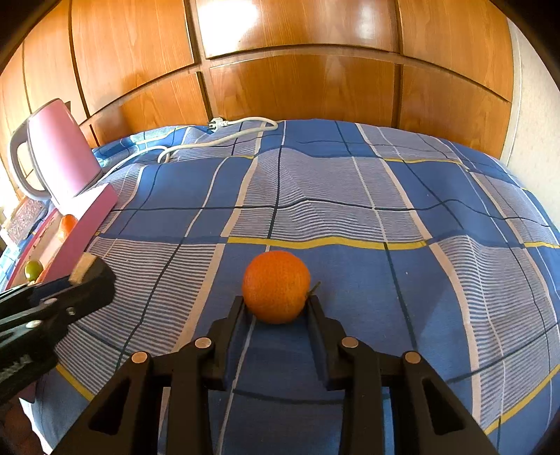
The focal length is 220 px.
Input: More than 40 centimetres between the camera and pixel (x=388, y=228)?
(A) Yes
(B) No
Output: B
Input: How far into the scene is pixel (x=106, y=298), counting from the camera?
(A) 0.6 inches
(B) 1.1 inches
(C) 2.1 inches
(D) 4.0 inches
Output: D
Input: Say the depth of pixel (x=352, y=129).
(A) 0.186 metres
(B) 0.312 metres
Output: B
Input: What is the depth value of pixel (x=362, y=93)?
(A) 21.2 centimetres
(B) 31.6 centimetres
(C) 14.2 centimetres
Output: B
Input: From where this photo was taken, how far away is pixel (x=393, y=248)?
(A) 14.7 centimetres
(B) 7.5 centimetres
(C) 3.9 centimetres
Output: A
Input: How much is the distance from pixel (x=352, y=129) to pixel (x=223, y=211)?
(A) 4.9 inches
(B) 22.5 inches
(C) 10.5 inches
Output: C
